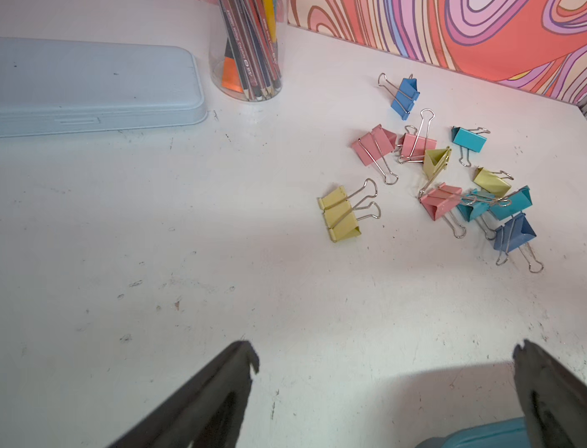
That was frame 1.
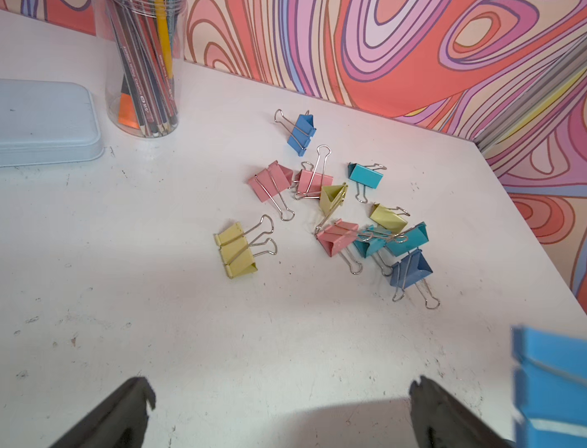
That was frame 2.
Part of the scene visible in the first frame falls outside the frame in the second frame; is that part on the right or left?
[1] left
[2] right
1

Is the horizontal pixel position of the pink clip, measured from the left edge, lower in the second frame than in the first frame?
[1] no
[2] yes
2

